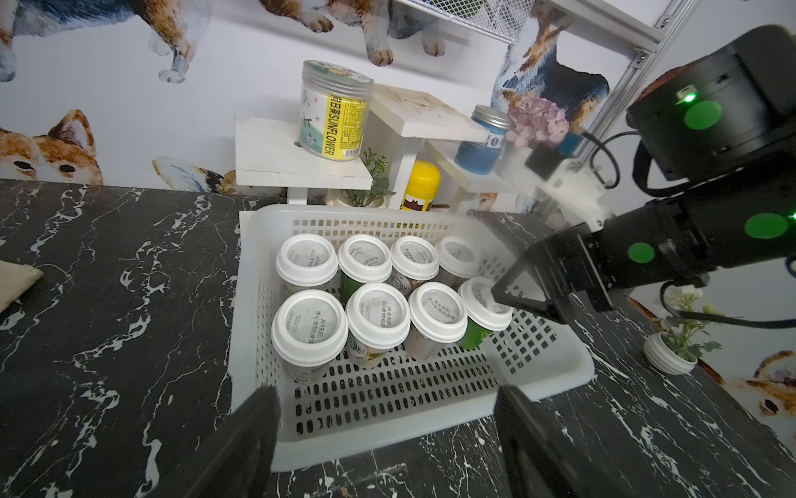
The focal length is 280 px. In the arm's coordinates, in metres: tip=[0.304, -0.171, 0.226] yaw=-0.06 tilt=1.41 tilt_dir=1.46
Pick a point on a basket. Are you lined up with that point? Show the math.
Basket: at (360, 410)
Spot straight below the gripper: below the picture
Gap right in the picture ≈ 0.028 m
Gap up in the picture ≈ 0.090 m
Picture right, in the arm's axes = (cos(yaw), sin(yaw)) = (cos(-0.06), sin(-0.06)) = (0.998, -0.060)
Picture up, in the arm's axes = (-sin(yaw), cos(yaw)) = (0.060, 0.998)
Move = gap right × picture right + gap up × picture up = 0.028 × (0.998, -0.060) + 0.090 × (0.060, 0.998) = (0.033, 0.088) m
Target = tip + move = (0.304, -0.171) + (0.033, 0.088) = (0.337, -0.083) m
Length of the move = √(0.033² + 0.088²) = 0.094 m
Lined up (within 0.02 m)? 0.094 ≥ 0.02, so no
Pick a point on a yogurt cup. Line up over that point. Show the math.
Yogurt cup: at (311, 322)
Spot straight below the gripper: below the picture
Gap right in the picture ≈ -0.040 m
Gap up in the picture ≈ 0.126 m
Picture right, in the arm's axes = (cos(yaw), sin(yaw)) = (cos(-0.06), sin(-0.06)) = (0.998, -0.060)
Picture up, in the arm's axes = (-sin(yaw), cos(yaw)) = (0.060, 0.998)
Move = gap right × picture right + gap up × picture up = -0.040 × (0.998, -0.060) + 0.126 × (0.060, 0.998) = (-0.032, 0.128) m
Target = tip + move = (0.304, -0.171) + (-0.032, 0.128) = (0.272, -0.043) m
Length of the move = √((-0.032)² + 0.128²) = 0.132 m
Lined up before moving (within 0.02 m)? 0.132 ≥ 0.02, so no
